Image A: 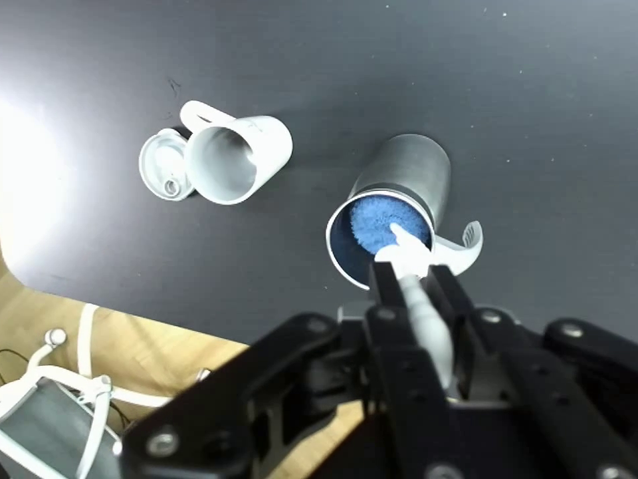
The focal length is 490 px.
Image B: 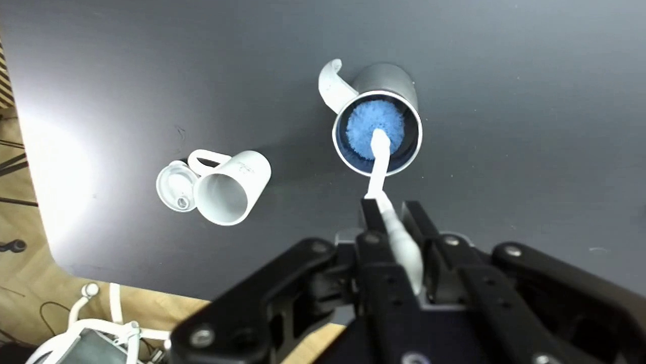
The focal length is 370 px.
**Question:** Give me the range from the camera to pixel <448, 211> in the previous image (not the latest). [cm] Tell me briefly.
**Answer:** About 58.4 cm from the camera.

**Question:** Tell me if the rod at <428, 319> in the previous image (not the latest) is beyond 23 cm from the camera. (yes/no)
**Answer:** No

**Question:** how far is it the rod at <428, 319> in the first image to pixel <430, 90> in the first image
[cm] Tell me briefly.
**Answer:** About 45.0 cm apart.

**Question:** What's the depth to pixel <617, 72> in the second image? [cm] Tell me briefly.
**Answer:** 49.8 cm, roughly.

